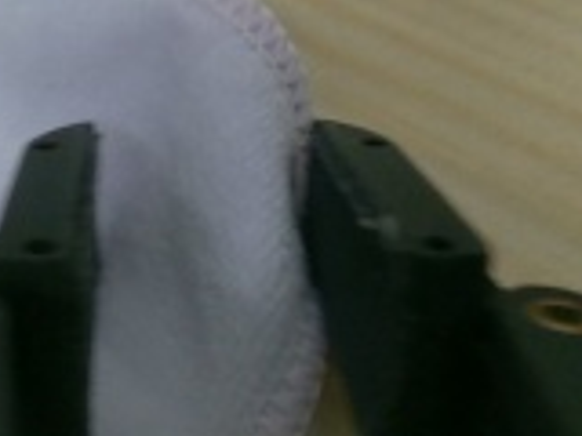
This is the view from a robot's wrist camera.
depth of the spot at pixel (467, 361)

7.9 cm

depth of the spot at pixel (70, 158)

8.6 cm

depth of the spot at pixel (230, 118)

10.0 cm

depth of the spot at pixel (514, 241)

11.9 cm

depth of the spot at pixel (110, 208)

9.7 cm

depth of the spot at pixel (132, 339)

9.2 cm

